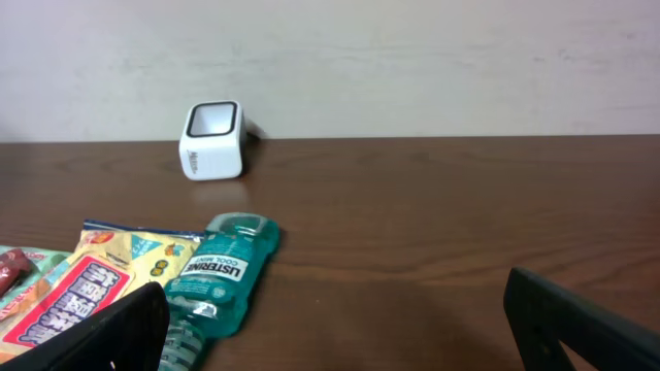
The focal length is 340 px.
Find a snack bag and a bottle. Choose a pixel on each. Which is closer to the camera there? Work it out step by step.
Snack bag: pixel (118, 261), depth: about 30.0 cm
Bottle: pixel (207, 294), depth: about 26.2 cm
Compare the depths: 26.2 < 30.0
Answer: bottle
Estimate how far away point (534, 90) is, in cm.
53.4
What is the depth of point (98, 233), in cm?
32.5
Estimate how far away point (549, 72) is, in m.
0.518
